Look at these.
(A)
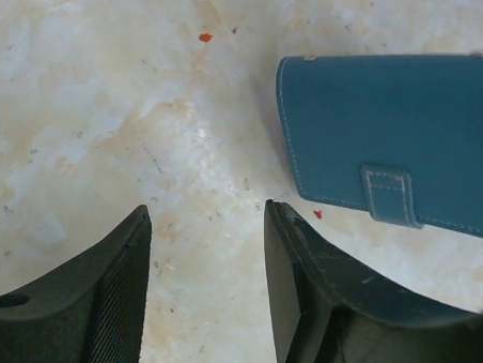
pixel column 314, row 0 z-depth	26.6 cm
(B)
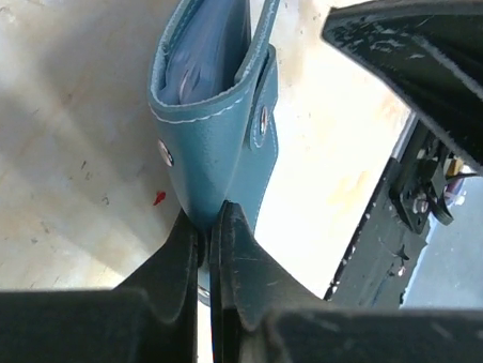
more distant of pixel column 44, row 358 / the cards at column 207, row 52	the cards at column 207, row 52
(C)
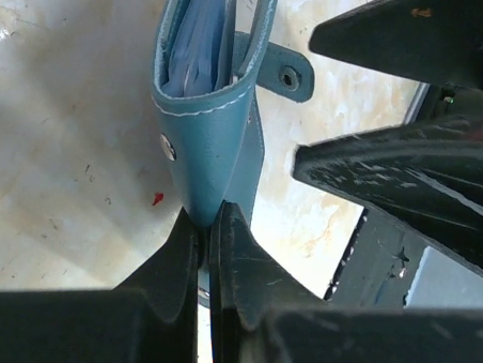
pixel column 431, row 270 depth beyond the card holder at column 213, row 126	33.5 cm
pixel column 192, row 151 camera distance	11.5 cm
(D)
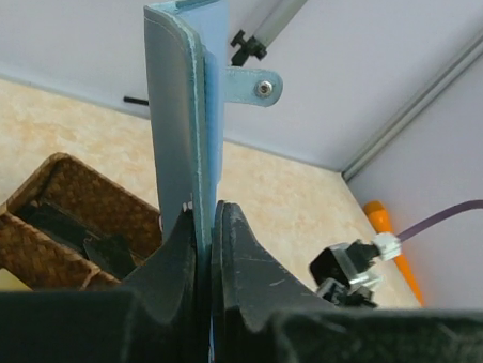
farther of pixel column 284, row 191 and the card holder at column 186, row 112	pixel column 284, row 191
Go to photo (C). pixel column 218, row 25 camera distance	12.4 cm
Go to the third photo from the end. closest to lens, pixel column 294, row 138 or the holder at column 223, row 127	the holder at column 223, row 127
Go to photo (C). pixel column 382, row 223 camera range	35.5 cm
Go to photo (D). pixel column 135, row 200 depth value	49.0 cm
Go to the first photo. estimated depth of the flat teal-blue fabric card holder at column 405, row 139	18.9 cm
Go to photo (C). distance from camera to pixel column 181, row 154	11.7 cm
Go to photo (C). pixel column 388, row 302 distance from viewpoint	37.7 cm
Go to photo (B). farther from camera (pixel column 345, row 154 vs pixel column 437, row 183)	pixel column 437, row 183
